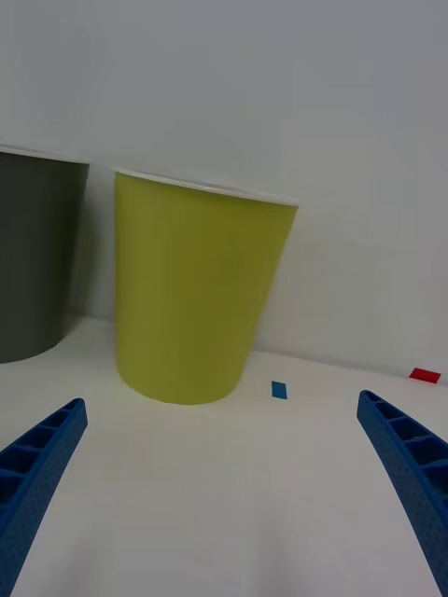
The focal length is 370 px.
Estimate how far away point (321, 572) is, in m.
0.254
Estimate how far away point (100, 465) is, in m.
0.304
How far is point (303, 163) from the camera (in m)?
0.469
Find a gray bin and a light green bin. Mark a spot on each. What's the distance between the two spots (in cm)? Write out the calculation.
Gray bin: at (36, 253), depth ≈ 38.4 cm
Light green bin: at (191, 292), depth ≈ 34.9 cm
Gap across the image ≈ 17.2 cm
Depth gap = 38.4 - 34.9 = 3.5 cm
Distance = √(gap across the image² + depth gap²) = √(17.2² + 3.5²) = 17.6 cm
